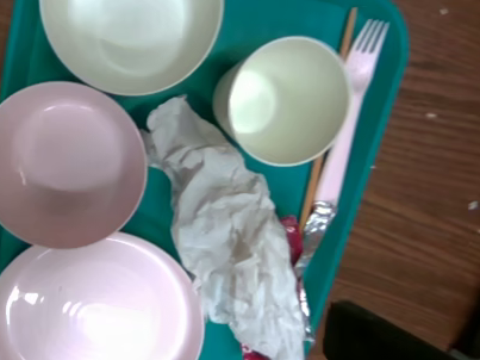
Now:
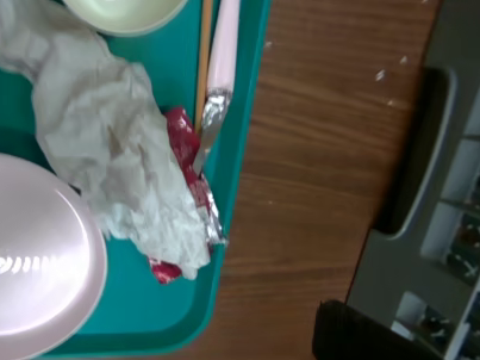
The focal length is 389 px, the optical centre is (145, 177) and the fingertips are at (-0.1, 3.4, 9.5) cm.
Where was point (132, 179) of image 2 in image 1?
[249, 278]
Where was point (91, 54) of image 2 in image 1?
[230, 166]
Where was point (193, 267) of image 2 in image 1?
out of view
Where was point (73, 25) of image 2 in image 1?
[219, 143]
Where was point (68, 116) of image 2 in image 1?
[201, 214]
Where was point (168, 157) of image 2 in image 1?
[286, 264]
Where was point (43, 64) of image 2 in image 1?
[192, 172]
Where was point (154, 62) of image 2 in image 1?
[271, 175]
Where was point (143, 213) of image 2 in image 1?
[249, 306]
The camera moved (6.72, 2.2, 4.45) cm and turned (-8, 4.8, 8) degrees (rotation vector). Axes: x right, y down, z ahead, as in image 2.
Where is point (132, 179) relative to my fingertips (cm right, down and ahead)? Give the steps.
Match in image 1: (249, 278)
Lens distortion: small
Without the rotation = (249, 278) rotated by (8, -4.8, -8) degrees = (222, 208)
Shift in x = 222 - 132 = 90 px
Pixels from centre = 222 - 145 = 77 px
Depth = (focal length * move right - pixels from centre * move ahead) / shift = (389 * 6.72 - 77 * 4.45) / 90 = (2614.08 - 342.65) / 90 = 2271.43 / 90 = 25.2 cm
Right of the camera = (x - centre x) * depth / focal length = (132 - 145) * 25.2 / 389 = -0.8 cm
Down from the camera = (y - centre y) * depth / focal length = (179 - 177) * 25.2 / 389 = 0.1 cm
From the fingertips = (right, down, depth) - fingertips = (-0.8, 0.1, 25.2) - (-0.1, 3.4, 9.5) = (-0.7, -3.3, 15.7) cm
If I closed now, would that point be between the fingertips? no
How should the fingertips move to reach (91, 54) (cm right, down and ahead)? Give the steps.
Match in image 1: (230, 166)
Lens distortion: small
Without the rotation = (230, 166) rotated by (8, -4.8, -8) degrees = (191, 102)
Shift in x = 191 - 91 = 100 px
Pixels from centre = 191 - 145 = 46 px
Depth = (focal length * move right - pixels from centre * move ahead) / shift = (389 * 6.72 - 46 * 4.45) / 100 = (2614.08 - 204.7) / 100 = 2409.38 / 100 = 24.1 cm
Right of the camera = (x - centre x) * depth / focal length = (91 - 145) * 24.1 / 389 = -3.3 cm
Down from the camera = (y - centre y) * depth / focal length = (54 - 177) * 24.1 / 389 = -7.6 cm
From the fingertips = (right, down, depth) - fingertips = (-3.3, -7.6, 24.1) - (-0.1, 3.4, 9.5) = (-3.2, -11.0, 14.6) cm
If I closed now, would that point be between the fingertips? no
